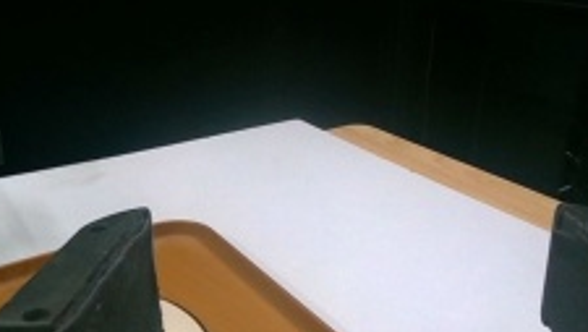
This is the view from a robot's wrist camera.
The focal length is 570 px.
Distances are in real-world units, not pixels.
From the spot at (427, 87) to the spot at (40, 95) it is 1.0 m.
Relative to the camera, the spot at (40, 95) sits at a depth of 0.9 m.
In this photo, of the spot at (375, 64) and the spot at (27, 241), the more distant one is the spot at (375, 64).
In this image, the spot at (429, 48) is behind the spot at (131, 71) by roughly 0.5 m.
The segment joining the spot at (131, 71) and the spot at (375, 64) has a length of 0.7 m.
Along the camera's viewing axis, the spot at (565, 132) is 1.6 m out.
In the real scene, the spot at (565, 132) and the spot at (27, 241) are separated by 1.5 m, point to point.
